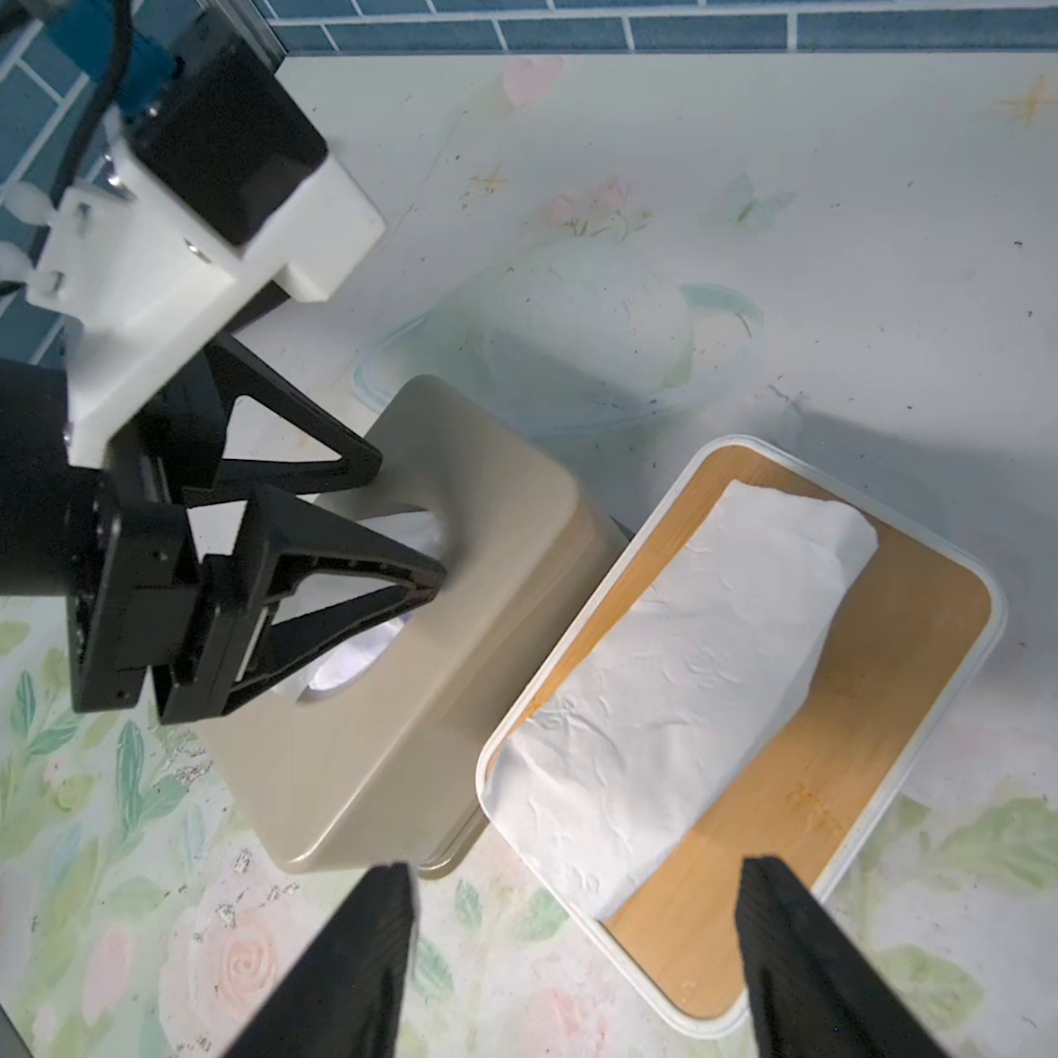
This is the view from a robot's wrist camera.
Please, the length of the crumpled white tissue paper at (685, 671)? 136 mm
I'm about to grab the crumpled white tissue paper at (685, 671). How wide is it? 56 mm
What depth would a depth sensor at the camera report for the crumpled white tissue paper at (685, 671)? 183 mm
